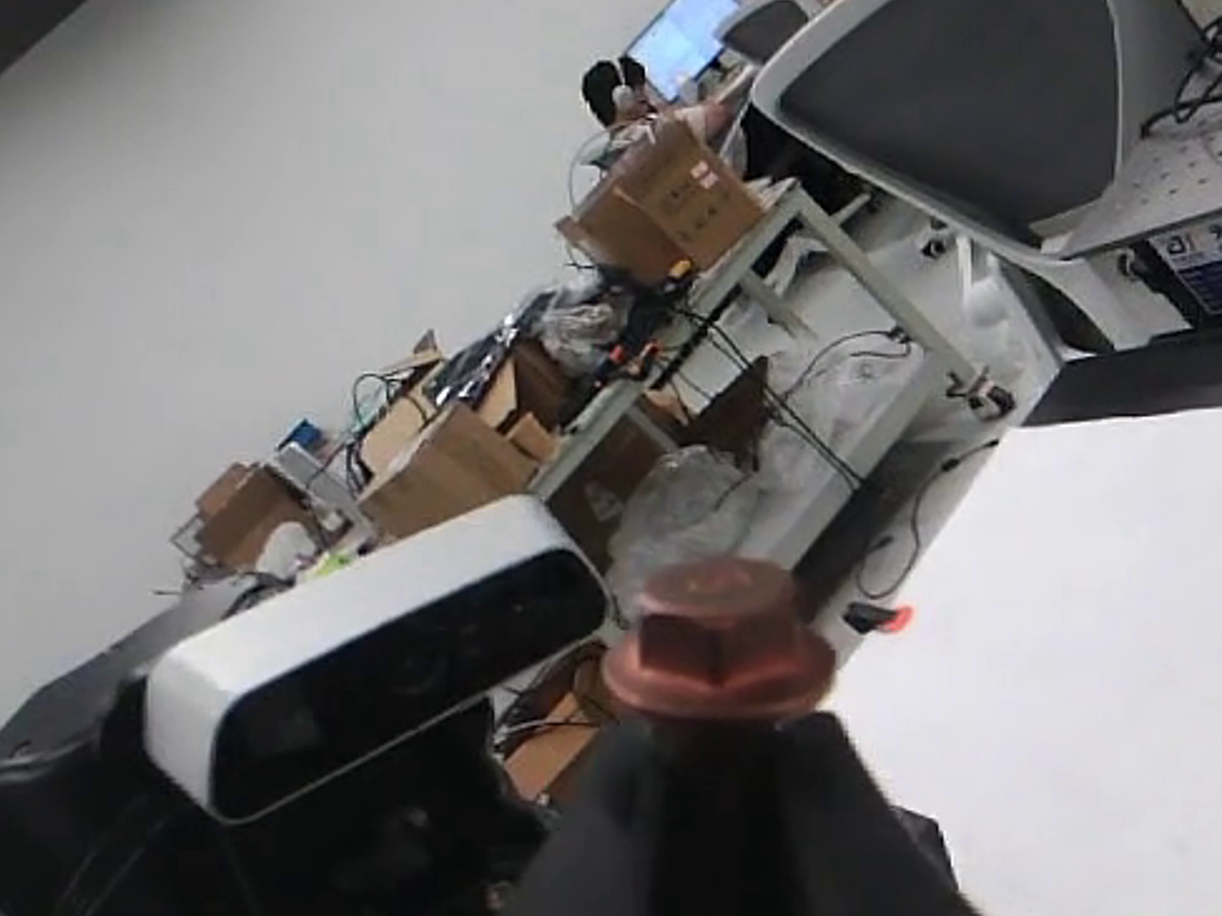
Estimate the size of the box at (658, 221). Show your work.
Physical size ≈ 27.9 cm
Edge pixels: (615, 265), (721, 158)
Apparent size = sqrt((721 - 615)^2 + (265 - 158)^2) = 151 px
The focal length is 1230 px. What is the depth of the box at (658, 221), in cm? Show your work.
Distance from the camera = focal length * physical size / apparent size = 1230 * 27.9 / 151 = 227.3 cm
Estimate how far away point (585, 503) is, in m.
2.434
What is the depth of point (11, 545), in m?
3.201
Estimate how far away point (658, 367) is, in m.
2.315
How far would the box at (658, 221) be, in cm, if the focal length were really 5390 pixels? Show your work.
Distance from the camera = focal length * physical size / apparent size = 5390 * 27.9 / 151 = 995.9 cm
